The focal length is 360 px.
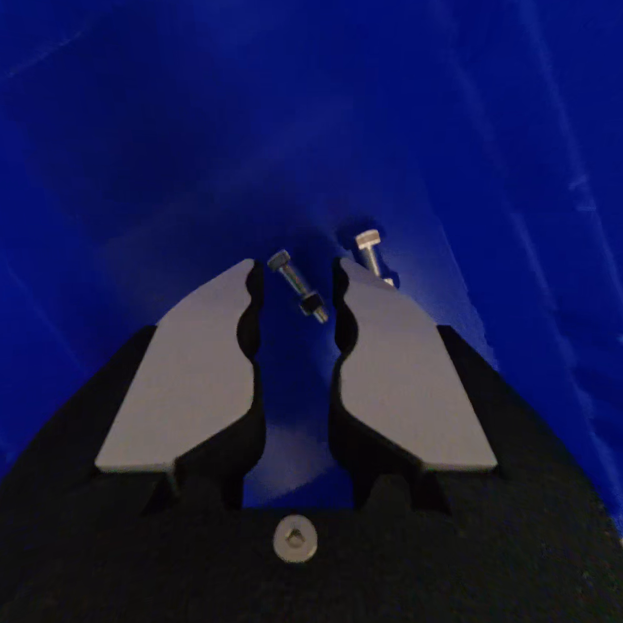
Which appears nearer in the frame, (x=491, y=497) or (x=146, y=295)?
(x=491, y=497)

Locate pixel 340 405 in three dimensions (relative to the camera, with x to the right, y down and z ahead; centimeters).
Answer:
(0.6, 1.9, 7.7)

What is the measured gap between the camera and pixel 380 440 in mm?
69

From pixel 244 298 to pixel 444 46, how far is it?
93 mm

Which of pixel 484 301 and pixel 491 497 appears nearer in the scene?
pixel 491 497

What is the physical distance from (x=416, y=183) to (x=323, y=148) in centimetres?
4.3

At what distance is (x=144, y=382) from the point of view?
0.256 feet

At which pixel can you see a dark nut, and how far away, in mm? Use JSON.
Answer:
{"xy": [311, 303], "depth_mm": 153}

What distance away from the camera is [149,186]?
14.8 cm

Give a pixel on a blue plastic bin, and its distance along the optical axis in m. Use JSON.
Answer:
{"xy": [195, 75], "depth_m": 0.139}

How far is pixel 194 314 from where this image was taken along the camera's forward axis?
99 millimetres

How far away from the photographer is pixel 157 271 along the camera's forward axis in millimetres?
158

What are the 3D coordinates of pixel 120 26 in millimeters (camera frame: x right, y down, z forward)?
(-74, -111, 132)

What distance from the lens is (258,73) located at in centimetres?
14.1

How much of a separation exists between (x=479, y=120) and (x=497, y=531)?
10.5cm

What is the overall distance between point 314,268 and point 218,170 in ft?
0.193

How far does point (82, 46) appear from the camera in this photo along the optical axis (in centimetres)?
13.2

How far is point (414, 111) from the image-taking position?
0.132 m

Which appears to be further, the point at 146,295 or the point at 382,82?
the point at 146,295
